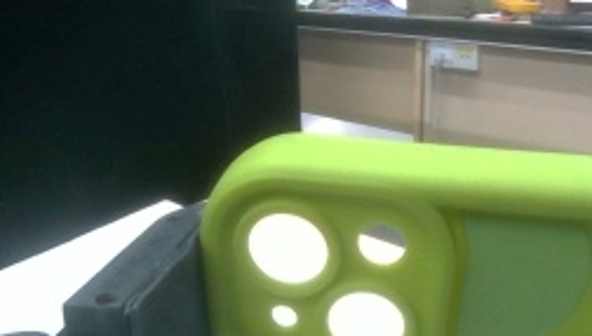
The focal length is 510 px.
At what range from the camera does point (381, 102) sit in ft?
6.221

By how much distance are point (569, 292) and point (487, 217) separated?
0.018 meters

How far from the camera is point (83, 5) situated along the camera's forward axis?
1.321 m

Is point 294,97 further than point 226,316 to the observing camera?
Yes

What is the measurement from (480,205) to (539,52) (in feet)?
5.211

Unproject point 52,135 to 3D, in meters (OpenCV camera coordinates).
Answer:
(-0.542, -0.073, 1.256)

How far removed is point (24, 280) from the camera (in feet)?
1.713

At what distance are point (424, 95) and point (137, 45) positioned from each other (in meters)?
0.912

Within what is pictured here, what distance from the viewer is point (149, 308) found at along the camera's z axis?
72mm

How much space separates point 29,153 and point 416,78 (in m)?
1.163

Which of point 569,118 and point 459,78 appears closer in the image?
point 569,118

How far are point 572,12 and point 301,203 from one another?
6.278ft

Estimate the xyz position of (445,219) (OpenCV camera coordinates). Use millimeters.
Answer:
(23, 8, 76)

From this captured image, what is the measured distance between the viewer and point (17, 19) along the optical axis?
1.185 m

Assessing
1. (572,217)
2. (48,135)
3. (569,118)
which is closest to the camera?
(572,217)

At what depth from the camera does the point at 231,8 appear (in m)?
1.532

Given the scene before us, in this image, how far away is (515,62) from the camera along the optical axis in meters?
1.509

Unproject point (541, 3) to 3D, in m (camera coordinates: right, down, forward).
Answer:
(0.853, -0.576, 1.694)

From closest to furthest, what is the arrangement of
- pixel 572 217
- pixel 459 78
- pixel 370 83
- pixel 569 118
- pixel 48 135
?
pixel 572 217 → pixel 48 135 → pixel 569 118 → pixel 459 78 → pixel 370 83

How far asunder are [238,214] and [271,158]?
11 mm

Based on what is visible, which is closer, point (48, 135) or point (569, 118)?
point (48, 135)

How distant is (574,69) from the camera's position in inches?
55.18

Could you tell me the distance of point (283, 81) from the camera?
4.928 feet
